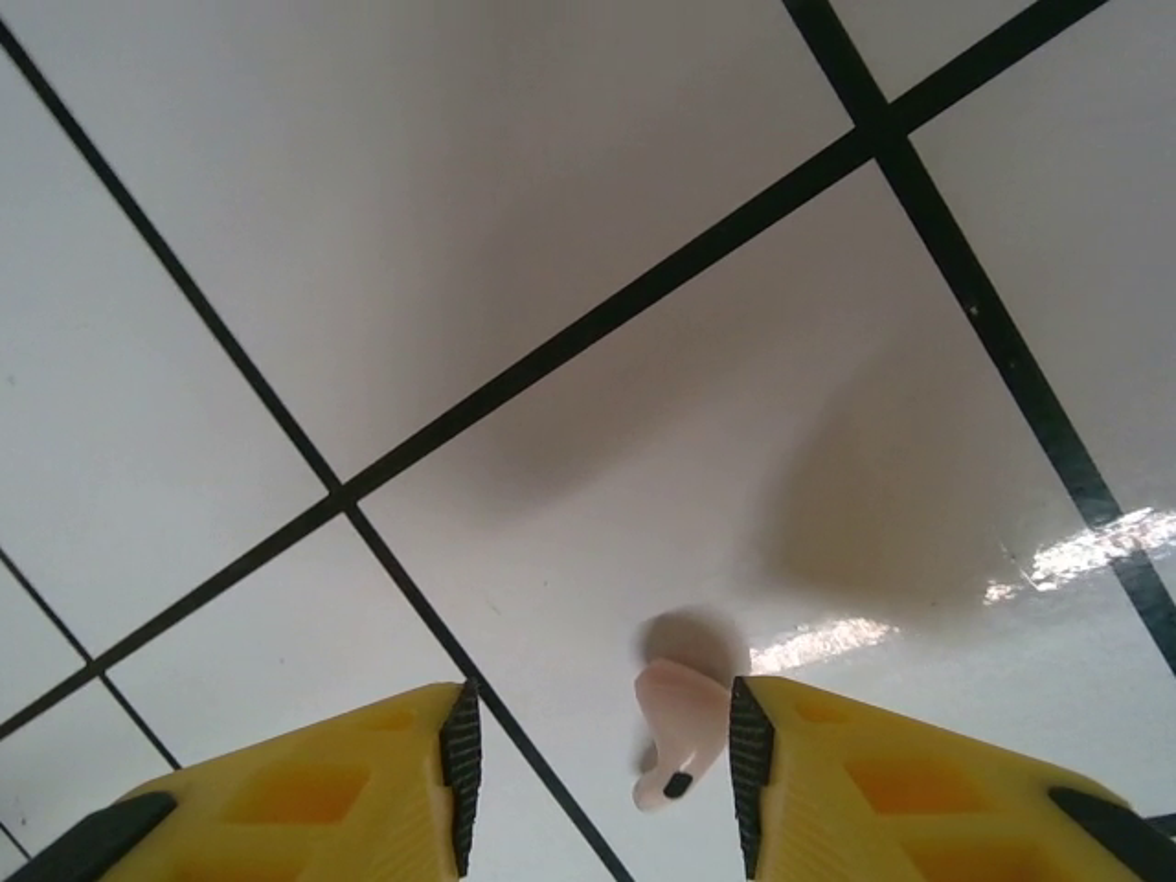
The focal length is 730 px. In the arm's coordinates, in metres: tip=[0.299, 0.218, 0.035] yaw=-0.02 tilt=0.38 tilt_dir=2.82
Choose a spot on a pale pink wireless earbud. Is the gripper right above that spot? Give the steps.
Pale pink wireless earbud: pixel (684, 702)
Where the gripper would land: (656, 615)
Gap right in the picture ≈ 0.005 m
Gap up in the picture ≈ -0.012 m
Picture right, in the arm's axes = (cos(yaw), sin(yaw)) = (cos(-0.02), sin(-0.02)) = (1.000, -0.020)
Picture up, in the arm's axes = (-sin(yaw), cos(yaw)) = (0.020, 1.000)
Move = gap right · picture right + gap up · picture up = 0.005 · (1.000, -0.020) + (-0.012) · (0.020, 1.000) = (0.005, -0.012) m
Target = tip + move = (0.299, 0.218) + (0.005, -0.012) = (0.304, 0.206) m
Distance to move = √(0.005² + (-0.012)²) = 0.013 m
Lined up (within 0.02 m)? 0.013 < 0.02, so yes
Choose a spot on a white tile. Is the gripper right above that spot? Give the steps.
White tile: pixel (401, 188)
Where the gripper would land: (656, 615)
Gap right in the picture ≈ -0.037 m
Gap up in the picture ≈ 0.065 m
Picture right, in the arm's axes = (cos(yaw), sin(yaw)) = (cos(-0.02), sin(-0.02)) = (1.000, -0.020)
Picture up, in the arm's axes = (-sin(yaw), cos(yaw)) = (0.020, 1.000)
Move = gap right · picture right + gap up · picture up = -0.037 · (1.000, -0.020) + 0.065 · (0.020, 1.000) = (-0.036, 0.066) m
Target = tip + move = (0.299, 0.218) + (-0.036, 0.066) = (0.263, 0.284) m
Distance to move = √((-0.036)² + 0.066²) = 0.075 m
Lined up (within 0.02 m)? 0.075 ≥ 0.02, so no
